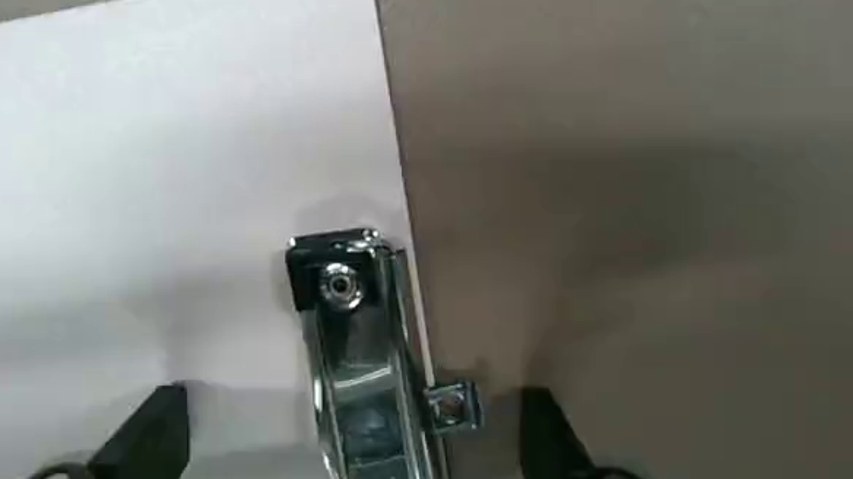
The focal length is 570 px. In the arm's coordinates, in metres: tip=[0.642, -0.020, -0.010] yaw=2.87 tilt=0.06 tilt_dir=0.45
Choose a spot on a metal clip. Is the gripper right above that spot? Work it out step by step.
Metal clip: at (371, 393)
Going straight down, the gripper lands at: (358, 396)
Error right in the image ≈ 0.006 m
Error up in the image ≈ 0.012 m
Image right, in the arm's axes = (cos(yaw), sin(yaw)) = (cos(2.87), sin(2.87)) = (-0.963, 0.268)
Image up, in the arm's axes = (-sin(yaw), cos(yaw)) = (-0.268, -0.963)
Move = error right * image right + error up * image up = 0.006 * (-0.963, 0.268) + 0.012 * (-0.268, -0.963) = (-0.009, -0.010) m
Target = tip + move = (0.642, -0.020) + (-0.009, -0.010) = (0.633, -0.030) m
Distance to move = sqrt((-0.009)^2 + (-0.010)^2) = 0.013 m
Lined up (within 0.02 m)? 0.013 < 0.02, so yes
